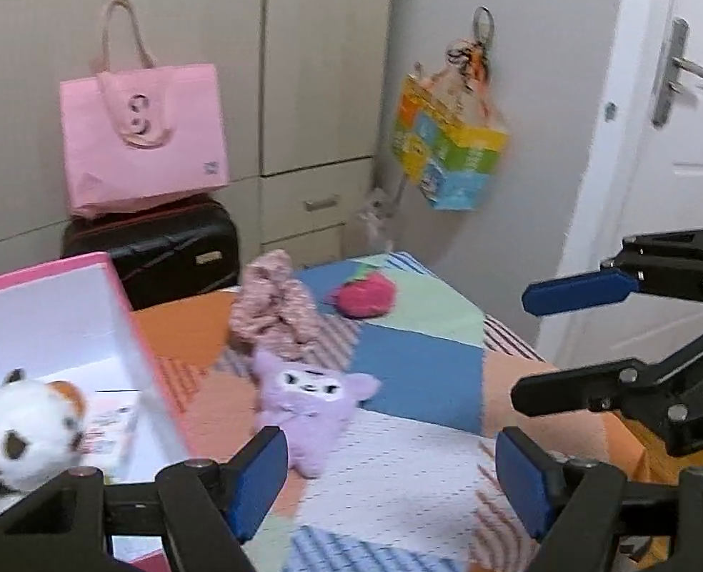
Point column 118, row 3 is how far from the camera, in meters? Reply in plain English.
Point column 118, row 3 has a depth from the camera of 0.867 m.

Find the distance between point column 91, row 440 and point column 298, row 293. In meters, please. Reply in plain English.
The Euclidean distance from point column 91, row 440 to point column 298, row 293 measures 0.245 m.

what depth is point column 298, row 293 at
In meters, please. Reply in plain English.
Along the camera's viewing axis, point column 298, row 293 is 0.519 m out.

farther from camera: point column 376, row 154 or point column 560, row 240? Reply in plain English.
Comparing point column 560, row 240 and point column 376, row 154, the more distant object is point column 376, row 154.

